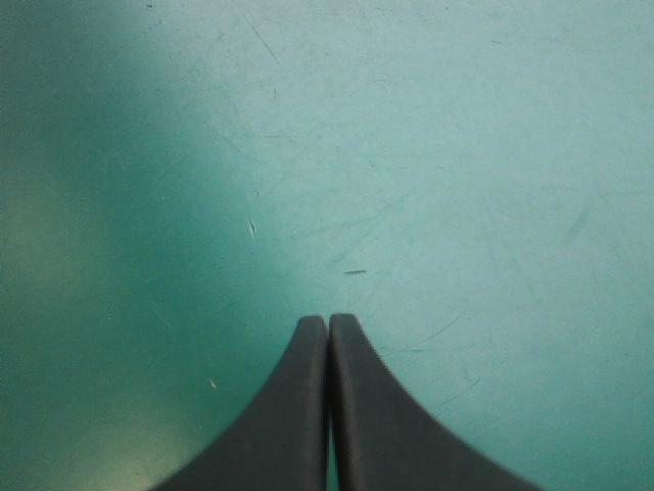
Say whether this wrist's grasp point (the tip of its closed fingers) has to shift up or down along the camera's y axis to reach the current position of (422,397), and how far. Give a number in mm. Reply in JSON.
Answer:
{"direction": "down", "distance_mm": 40}

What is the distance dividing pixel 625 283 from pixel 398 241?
96 millimetres

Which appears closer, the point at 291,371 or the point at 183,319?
the point at 291,371

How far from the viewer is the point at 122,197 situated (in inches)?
9.49

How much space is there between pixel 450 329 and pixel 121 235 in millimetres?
153

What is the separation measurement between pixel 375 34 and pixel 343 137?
6.1 cm

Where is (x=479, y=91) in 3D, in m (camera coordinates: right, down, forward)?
(0.077, -0.063, 0.248)

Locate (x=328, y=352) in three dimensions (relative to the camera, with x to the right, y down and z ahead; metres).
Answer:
(0.001, 0.026, 0.098)

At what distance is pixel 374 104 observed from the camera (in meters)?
0.25

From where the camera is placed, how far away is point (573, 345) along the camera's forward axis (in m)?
0.21

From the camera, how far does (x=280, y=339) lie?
216mm

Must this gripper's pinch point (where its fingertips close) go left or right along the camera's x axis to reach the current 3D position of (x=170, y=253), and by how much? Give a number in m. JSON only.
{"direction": "left", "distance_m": 0.071}

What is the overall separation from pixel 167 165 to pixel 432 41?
147mm

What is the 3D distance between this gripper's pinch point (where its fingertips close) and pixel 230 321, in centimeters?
10.8

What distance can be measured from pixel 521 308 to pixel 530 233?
0.111ft

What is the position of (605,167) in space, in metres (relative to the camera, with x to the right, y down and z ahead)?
(0.128, -0.024, 0.232)

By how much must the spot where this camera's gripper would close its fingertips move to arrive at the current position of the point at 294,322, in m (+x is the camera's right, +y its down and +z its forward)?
(-0.014, 0.013, 0.097)

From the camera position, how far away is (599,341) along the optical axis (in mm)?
208

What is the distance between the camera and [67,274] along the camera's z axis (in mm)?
230

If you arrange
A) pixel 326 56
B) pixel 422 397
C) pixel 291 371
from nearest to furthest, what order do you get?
pixel 291 371 < pixel 422 397 < pixel 326 56

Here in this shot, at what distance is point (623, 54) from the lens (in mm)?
250

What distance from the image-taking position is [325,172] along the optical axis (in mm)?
239

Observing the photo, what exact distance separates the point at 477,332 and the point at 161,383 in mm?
134

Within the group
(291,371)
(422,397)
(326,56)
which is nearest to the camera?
(291,371)

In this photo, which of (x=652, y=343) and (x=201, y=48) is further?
(x=201, y=48)

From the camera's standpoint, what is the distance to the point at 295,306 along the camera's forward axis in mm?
220

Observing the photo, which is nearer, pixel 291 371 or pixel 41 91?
pixel 291 371
